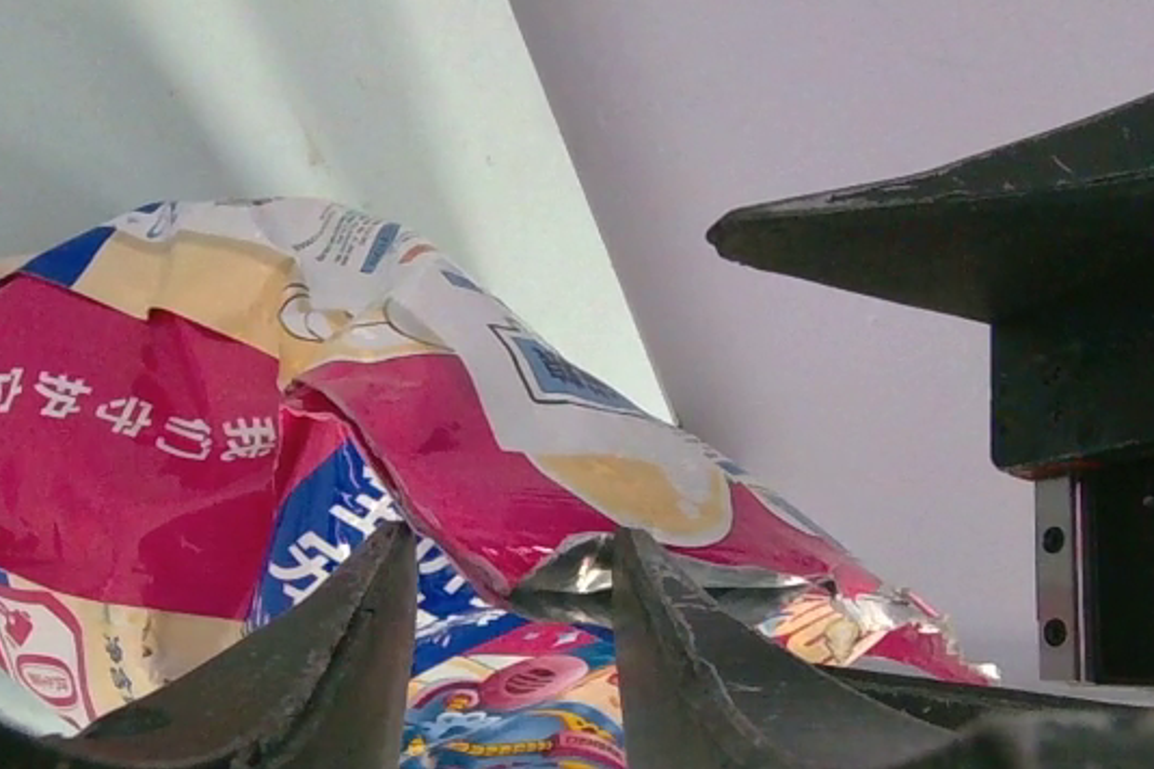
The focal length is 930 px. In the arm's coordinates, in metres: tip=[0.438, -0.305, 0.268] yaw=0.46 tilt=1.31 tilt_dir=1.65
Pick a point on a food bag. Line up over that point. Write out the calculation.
Food bag: at (219, 385)
Spot straight below the gripper: (489, 541)
Error right in the picture ≈ 0.043 m (as if seen from straight overhead; perspective puts the point's pixel left of the landing spot)
Error up in the picture ≈ 0.060 m
Picture right, in the arm's axes = (cos(yaw), sin(yaw)) = (cos(0.46), sin(0.46)) = (0.896, 0.444)
Picture up, in the arm's axes = (-sin(yaw), cos(yaw)) = (-0.444, 0.896)
Move = error right * picture right + error up * picture up = 0.043 * (0.896, 0.444) + 0.060 * (-0.444, 0.896) = (0.012, 0.073) m
Goal = tip + move = (0.438, -0.305) + (0.012, 0.073) = (0.450, -0.232) m
Length of the move = sqrt(0.012^2 + 0.073^2) = 0.074 m
Already lined up (within 0.02 m)? 0.074 >= 0.02, so no
